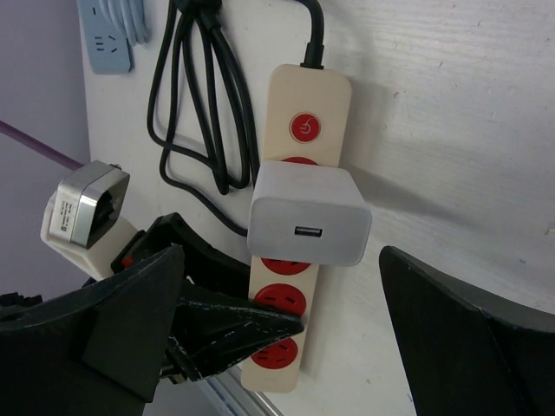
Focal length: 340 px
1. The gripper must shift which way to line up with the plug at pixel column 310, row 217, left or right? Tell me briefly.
Hmm, right.
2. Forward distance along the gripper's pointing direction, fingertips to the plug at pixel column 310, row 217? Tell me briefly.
0.7 cm forward.
